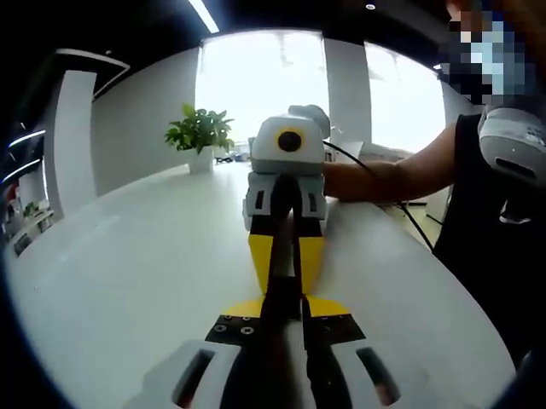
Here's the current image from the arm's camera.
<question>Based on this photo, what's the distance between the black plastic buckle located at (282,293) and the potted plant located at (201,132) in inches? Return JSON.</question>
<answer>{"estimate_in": 32.9}</answer>
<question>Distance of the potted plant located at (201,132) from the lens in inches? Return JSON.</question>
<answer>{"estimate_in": 28.5}</answer>
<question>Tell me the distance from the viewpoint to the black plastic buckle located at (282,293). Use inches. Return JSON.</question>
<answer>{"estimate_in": 4.7}</answer>
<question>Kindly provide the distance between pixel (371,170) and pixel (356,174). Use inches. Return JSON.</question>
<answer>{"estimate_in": 1.3}</answer>
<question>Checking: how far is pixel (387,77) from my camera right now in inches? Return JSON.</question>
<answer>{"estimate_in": 67.2}</answer>
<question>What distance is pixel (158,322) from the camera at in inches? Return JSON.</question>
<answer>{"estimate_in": 4.0}</answer>
